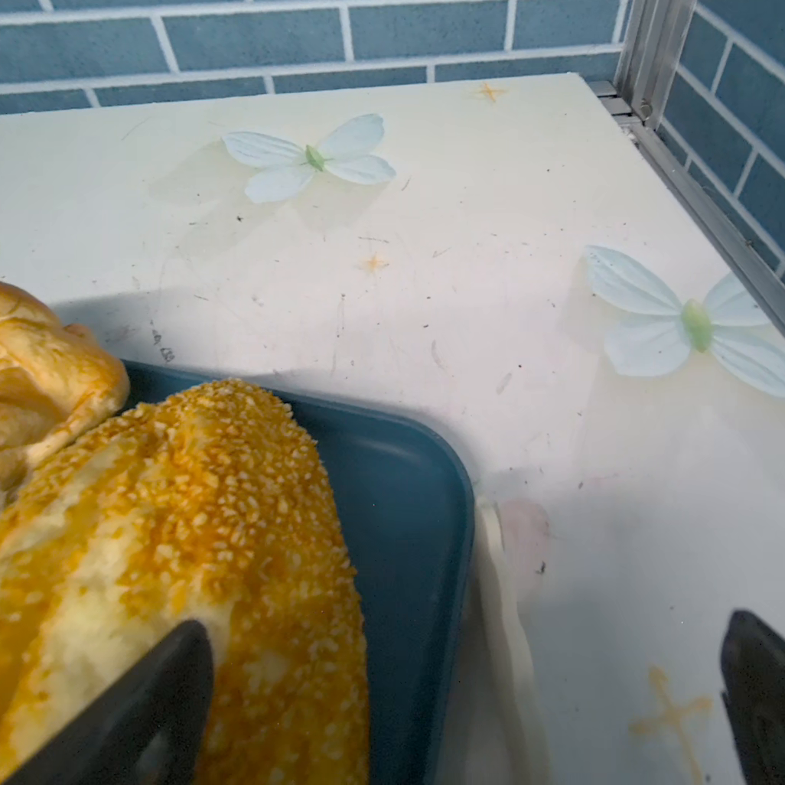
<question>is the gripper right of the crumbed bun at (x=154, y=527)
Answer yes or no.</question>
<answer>Yes</answer>
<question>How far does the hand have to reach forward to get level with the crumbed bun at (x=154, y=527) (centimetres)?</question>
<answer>2.1 centimeters</answer>
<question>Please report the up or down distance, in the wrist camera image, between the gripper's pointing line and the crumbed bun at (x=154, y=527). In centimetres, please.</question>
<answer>Up 0.6 centimeters</answer>
